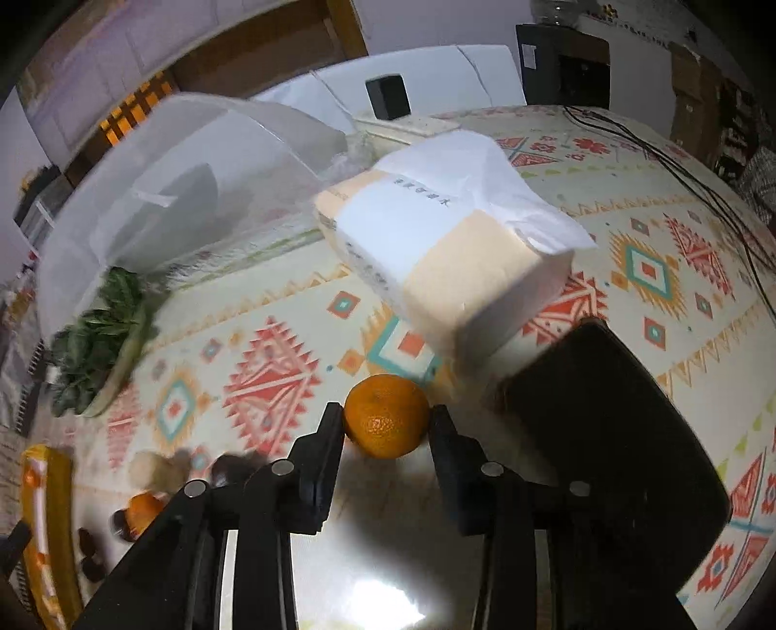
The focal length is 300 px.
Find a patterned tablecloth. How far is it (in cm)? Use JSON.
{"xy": [272, 378], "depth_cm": 17.7}
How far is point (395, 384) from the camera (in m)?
0.12
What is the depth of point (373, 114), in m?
0.37
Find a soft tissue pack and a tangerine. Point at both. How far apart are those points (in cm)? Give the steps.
Soft tissue pack: pixel (451, 243), depth ≈ 11.7 cm
Tangerine: pixel (387, 416), depth ≈ 10.7 cm
Gap in the image plane ≈ 7.3 cm
Depth gap = 11.7 - 10.7 = 1.0 cm
Distance = sqrt(gap in the image plane^2 + depth gap^2) = sqrt(7.3^2 + 1.0^2) = 7.4 cm
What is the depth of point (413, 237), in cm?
12.7
